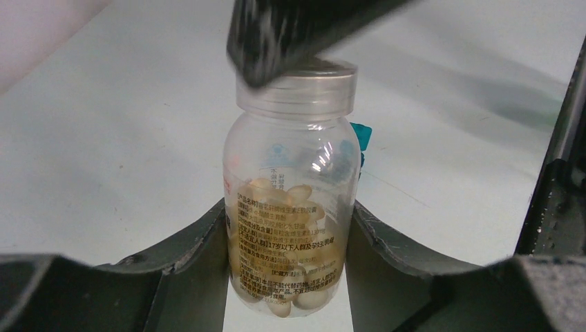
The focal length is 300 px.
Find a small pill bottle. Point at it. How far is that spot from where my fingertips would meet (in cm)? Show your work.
Where the fingertips would meet: pixel (291, 204), depth ≈ 14.9 cm
Small pill bottle: pixel (291, 148), depth ≈ 8.7 cm
Forward = object depth − fingertip depth = 8.7 − 14.9 = -6.2 cm
Right of the fingertips ≈ 0.1 cm
Down from the fingertips ≈ -2.4 cm
Straight-line distance = √(forward² + right² + down²) = √((-6.2)² + 0.1² + (-2.4)²) = 6.6 cm
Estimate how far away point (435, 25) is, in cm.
45.3
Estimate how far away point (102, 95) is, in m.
0.435
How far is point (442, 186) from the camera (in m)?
0.352
